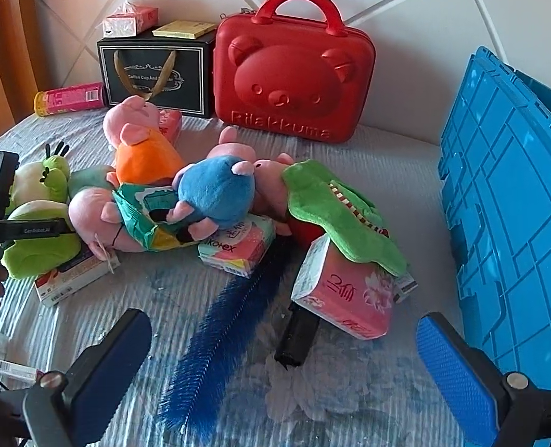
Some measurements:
<question>Please tell me the depth of the spot at (34, 133) as seen from the camera. Round it.</question>
<answer>61 cm</answer>
<question>Please tell me the depth of the spot at (418, 110) as seen from the camera. Round it.</question>
<answer>68 cm</answer>
<question>Please tell me the depth of the spot at (340, 237) as seen from the camera. Round it.</question>
<answer>34 cm</answer>
<question>Please tell me the depth of the spot at (104, 256) as seen from the camera. Round it.</question>
<answer>39 cm</answer>
<question>Please tell me the depth of the spot at (172, 224) as seen from the camera. Round it.</question>
<answer>39 cm</answer>
<question>Please tell me the depth of the spot at (312, 406) as seen from the camera. Round it.</question>
<answer>33 cm</answer>
